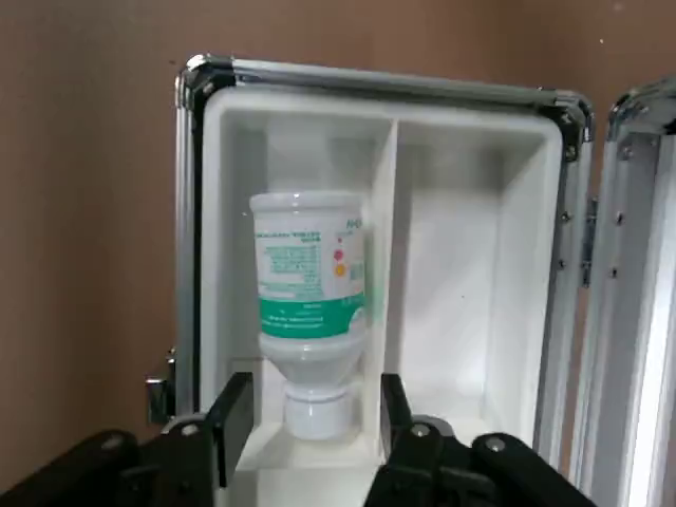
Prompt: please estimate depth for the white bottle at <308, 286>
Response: About 15.0 centimetres

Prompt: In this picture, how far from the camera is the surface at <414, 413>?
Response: About 20.4 centimetres

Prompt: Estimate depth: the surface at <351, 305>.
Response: About 15.6 centimetres

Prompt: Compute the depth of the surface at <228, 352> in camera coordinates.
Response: About 17.8 centimetres

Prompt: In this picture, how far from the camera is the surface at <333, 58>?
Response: About 25.8 centimetres

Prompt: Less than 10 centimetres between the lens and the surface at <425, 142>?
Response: Nope

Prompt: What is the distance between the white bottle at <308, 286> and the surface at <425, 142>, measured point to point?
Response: About 8.3 centimetres

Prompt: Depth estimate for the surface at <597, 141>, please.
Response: About 16.2 centimetres

